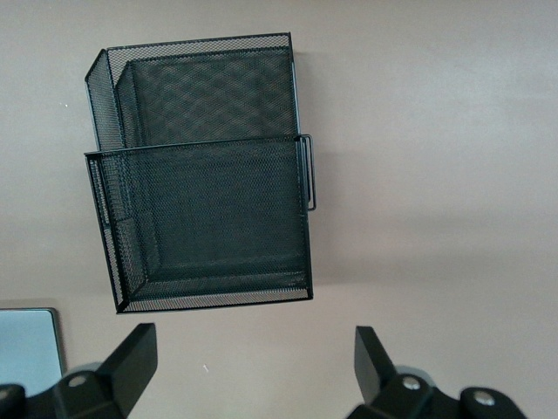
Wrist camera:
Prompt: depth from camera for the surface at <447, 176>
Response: Depth: 21 in.

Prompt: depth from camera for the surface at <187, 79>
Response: Depth: 20 in.

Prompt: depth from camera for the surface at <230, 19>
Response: Depth: 20 in.

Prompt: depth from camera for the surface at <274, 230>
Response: Depth: 22 in.

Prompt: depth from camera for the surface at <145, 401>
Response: Depth: 24 in.

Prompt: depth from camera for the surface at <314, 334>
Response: Depth: 23 in.

